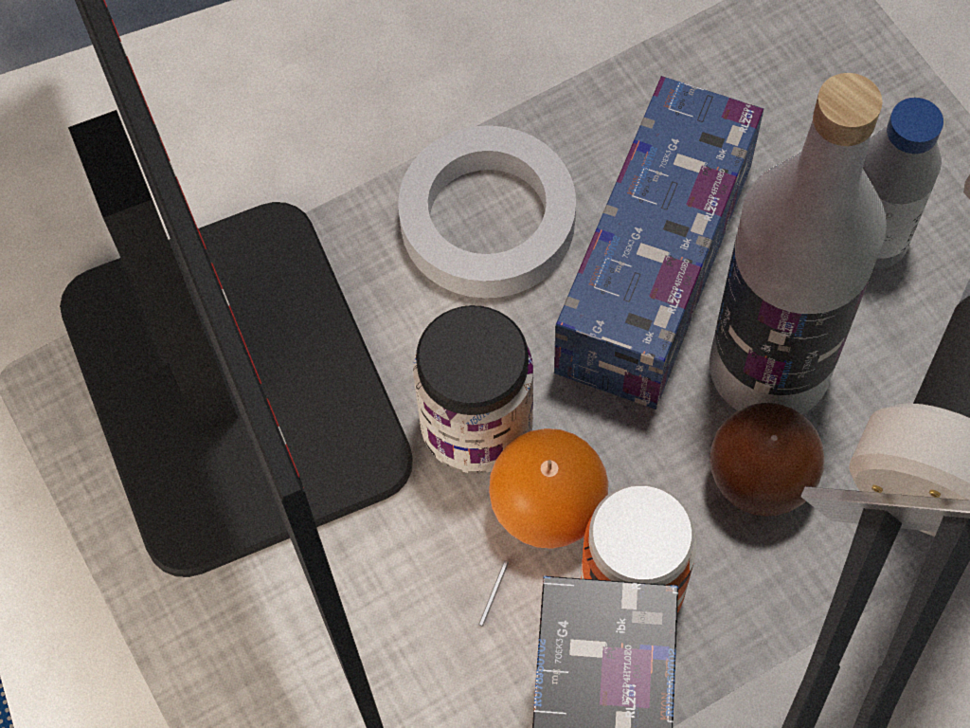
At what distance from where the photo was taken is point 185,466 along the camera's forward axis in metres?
1.068

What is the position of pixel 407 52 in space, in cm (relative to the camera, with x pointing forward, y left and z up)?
(120.1, 5.3, 21.3)

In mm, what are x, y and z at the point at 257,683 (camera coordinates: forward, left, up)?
(1021, 133, -186)

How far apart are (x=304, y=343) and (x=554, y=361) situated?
0.158m

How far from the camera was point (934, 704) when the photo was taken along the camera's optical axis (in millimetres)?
1007

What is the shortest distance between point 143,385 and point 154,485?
0.068m

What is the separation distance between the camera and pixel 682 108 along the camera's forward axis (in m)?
1.093

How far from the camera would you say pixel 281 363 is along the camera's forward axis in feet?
3.592

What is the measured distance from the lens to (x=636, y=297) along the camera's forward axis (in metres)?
1.040

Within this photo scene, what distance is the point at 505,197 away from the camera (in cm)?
115.2

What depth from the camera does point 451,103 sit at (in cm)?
118.3

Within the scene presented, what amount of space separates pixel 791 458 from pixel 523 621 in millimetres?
184

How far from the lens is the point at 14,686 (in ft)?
3.360

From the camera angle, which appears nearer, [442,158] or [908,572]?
[908,572]

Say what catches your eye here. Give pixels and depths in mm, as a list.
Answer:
- jar (473, 387): 983 mm

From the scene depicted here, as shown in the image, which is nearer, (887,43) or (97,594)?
(97,594)

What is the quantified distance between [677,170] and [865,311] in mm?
154
